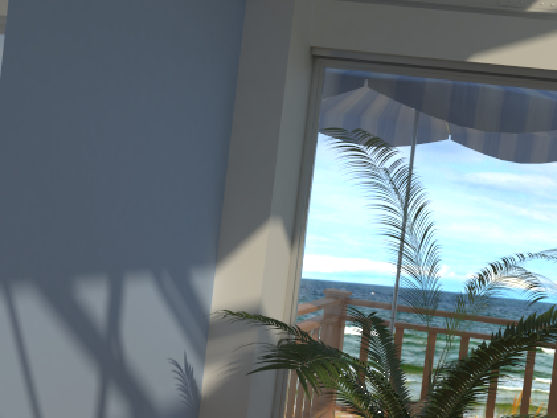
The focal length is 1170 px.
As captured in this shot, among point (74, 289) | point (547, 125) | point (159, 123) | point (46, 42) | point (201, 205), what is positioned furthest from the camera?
point (547, 125)

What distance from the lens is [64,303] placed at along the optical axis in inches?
137

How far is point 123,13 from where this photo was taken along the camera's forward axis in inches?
144

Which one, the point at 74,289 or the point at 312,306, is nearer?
the point at 74,289

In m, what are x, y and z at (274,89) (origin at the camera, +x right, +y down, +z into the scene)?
(-0.01, -0.48, 4.73)

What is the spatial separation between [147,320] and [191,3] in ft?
3.67

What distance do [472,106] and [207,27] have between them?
1245 millimetres

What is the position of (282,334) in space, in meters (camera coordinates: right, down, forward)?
(0.02, 0.55, 5.12)

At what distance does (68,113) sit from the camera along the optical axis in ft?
11.0

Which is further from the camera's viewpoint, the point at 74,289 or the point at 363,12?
the point at 363,12

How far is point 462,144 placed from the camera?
4.95m

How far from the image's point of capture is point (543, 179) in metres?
4.86

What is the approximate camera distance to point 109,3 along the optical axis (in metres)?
3.54

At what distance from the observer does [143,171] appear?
3941 mm

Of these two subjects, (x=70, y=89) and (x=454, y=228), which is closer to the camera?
(x=70, y=89)

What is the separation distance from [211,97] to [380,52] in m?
0.84

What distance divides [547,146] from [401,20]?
0.80 meters

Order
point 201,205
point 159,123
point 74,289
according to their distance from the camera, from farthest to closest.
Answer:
point 201,205
point 159,123
point 74,289

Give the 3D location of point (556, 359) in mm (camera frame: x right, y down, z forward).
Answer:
(1166, 631, 4829)

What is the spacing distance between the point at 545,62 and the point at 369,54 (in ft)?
2.44

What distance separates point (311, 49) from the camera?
5047 millimetres

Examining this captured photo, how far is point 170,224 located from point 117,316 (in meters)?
0.49

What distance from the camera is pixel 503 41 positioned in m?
4.79
